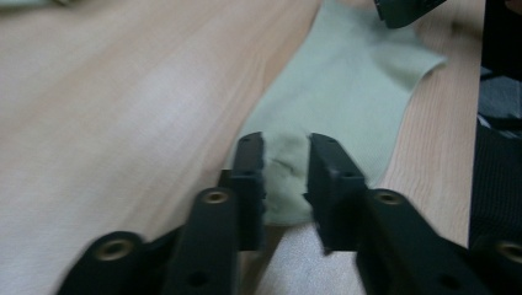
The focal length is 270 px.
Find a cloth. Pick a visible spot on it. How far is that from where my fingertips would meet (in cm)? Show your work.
Where the fingertips would meet: at (283, 165), depth ≈ 11.4 cm
Cloth: at (337, 95), depth ≈ 15.8 cm
Forward = object depth − fingertip depth = 15.8 − 11.4 = 4.4 cm
Right of the fingertips ≈ 3.6 cm
Down from the fingertips ≈ -3.9 cm
Total distance = √(forward² + right² + down²) = √(4.4² + 3.6² + (-3.9)²) = 6.9 cm
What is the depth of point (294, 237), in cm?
11.2
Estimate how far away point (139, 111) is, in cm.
12.6
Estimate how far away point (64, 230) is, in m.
0.096
